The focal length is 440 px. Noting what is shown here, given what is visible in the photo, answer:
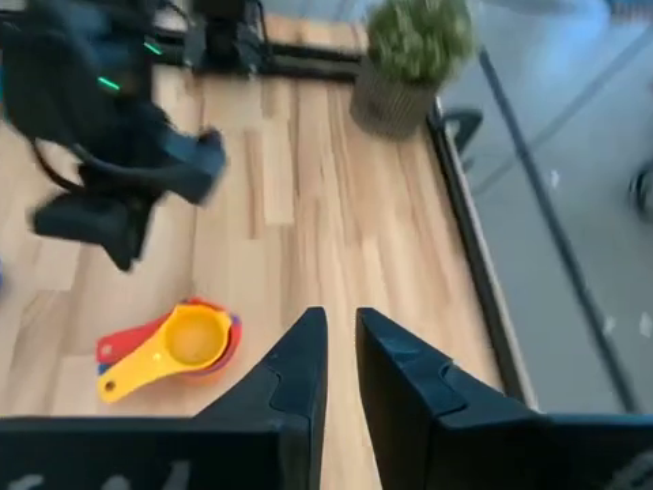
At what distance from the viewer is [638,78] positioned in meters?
2.93

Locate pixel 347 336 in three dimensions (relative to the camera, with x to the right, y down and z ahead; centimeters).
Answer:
(2.5, 11.5, 55.4)

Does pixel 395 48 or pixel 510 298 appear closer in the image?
pixel 395 48

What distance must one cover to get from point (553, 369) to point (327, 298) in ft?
4.56

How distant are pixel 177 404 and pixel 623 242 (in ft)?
7.25

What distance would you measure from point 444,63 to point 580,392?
57.30 inches

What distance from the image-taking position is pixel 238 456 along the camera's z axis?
3.5 cm

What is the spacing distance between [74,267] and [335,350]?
33.4 cm

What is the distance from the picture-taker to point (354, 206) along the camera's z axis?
0.66 m

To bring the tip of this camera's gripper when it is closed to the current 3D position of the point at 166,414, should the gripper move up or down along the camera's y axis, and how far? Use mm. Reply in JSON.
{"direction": "down", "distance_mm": 162}

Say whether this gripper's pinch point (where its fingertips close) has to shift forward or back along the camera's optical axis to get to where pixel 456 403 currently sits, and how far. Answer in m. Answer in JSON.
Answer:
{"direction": "back", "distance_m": 0.046}

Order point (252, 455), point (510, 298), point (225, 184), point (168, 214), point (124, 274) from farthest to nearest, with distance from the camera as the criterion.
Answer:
1. point (510, 298)
2. point (225, 184)
3. point (168, 214)
4. point (124, 274)
5. point (252, 455)

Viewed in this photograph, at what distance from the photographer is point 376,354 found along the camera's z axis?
0.09 meters

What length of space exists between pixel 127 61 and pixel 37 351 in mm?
352

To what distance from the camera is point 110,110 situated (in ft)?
0.81

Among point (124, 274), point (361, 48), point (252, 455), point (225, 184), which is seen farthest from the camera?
point (361, 48)

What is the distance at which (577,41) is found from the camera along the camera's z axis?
118.43 inches

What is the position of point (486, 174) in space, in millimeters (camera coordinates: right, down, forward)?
(744, -327, 2100)

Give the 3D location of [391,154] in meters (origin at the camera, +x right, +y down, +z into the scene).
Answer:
(0.106, -0.150, 0.739)

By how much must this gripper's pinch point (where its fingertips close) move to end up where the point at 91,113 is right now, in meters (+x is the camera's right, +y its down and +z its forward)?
(-0.138, -0.094, 0.133)

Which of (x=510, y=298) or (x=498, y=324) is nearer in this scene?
(x=498, y=324)

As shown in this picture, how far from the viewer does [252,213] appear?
2.018 feet

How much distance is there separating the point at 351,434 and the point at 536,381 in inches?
52.48

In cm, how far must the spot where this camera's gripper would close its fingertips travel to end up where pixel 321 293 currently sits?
46.9

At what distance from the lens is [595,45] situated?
9.961 feet

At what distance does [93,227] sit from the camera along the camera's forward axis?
0.940ft

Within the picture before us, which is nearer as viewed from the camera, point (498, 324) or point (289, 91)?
point (498, 324)
